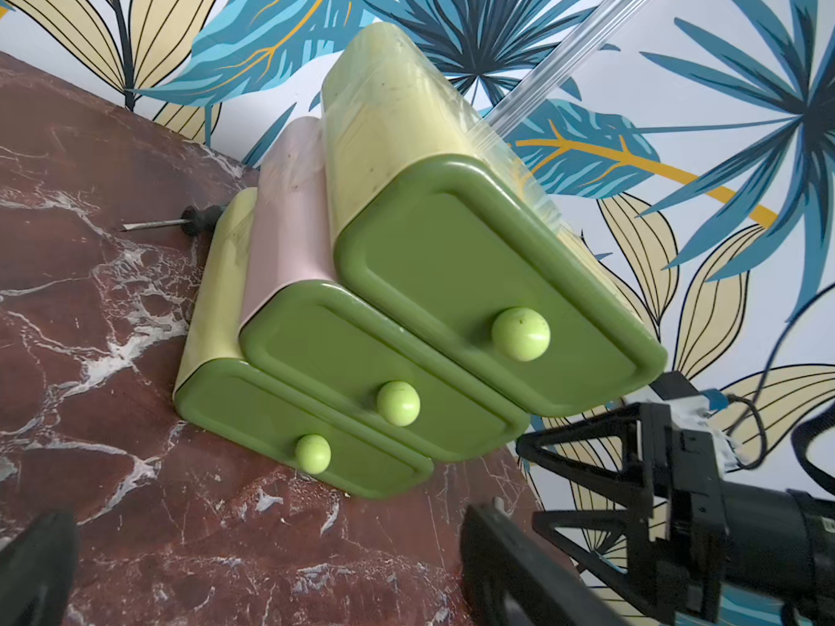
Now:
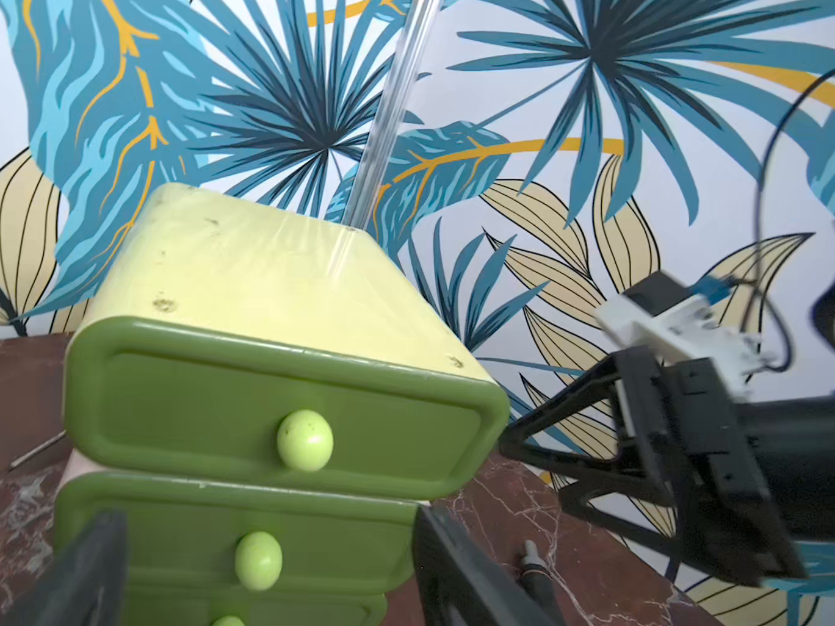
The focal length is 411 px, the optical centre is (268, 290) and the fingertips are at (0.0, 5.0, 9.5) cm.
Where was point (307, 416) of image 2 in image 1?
[538, 316]
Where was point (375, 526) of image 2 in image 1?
[484, 414]
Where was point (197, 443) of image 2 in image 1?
[427, 299]
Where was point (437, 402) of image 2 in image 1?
[618, 347]
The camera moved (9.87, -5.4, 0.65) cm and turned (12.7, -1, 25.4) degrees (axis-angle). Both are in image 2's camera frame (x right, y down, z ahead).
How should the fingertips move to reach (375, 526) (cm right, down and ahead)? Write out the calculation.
Match in image 1: (484, 414)
Lens distortion: small
With the camera's turn undone = (484, 414) rotated by (-12.7, 1, -25.4) degrees = (564, 401)
Disparity in x = 564 - 375 = 189 px
Pixels from centre = 564 - 268 = 296 px
Depth = (focal length * move right - pixels from centre * move ahead) / disparity = (411 * 9.87 - 296 * 0.65) / 189 = (4056.57 - 192.4) / 189 = 3864.17 / 189 = 20.4 cm
Right of the camera: about 5.3 cm
Down from the camera: about 10.9 cm
From the fingertips = (right, down, depth) - fingertips = (5.3, 10.9, 20.4) - (0.0, 5.0, 9.5) = (5.3, 5.9, 10.9) cm
Is that point where the fingertips would close? no
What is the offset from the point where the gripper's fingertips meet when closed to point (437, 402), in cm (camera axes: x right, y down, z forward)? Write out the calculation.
Match in image 1: (618, 347)
Lens distortion: small
With the camera's turn undone = (618, 347) rotated by (-12.7, 1, -25.4) degrees = (645, 276)
Disparity in x = 645 - 437 = 208 px
Pixels from centre = 645 - 268 = 377 px
Depth = (focal length * move right - pixels from centre * move ahead) / disparity = (411 * 9.87 - 377 * 0.65) / 208 = (4056.57 - 245.05) / 208 = 3811.52 / 208 = 18.3 cm
Right of the camera: about 7.6 cm
Down from the camera: about 4.7 cm
From the fingertips = (right, down, depth) - fingertips = (7.6, 4.7, 18.3) - (0.0, 5.0, 9.5) = (7.6, -0.3, 8.8) cm
Is that point where the fingertips would close? no
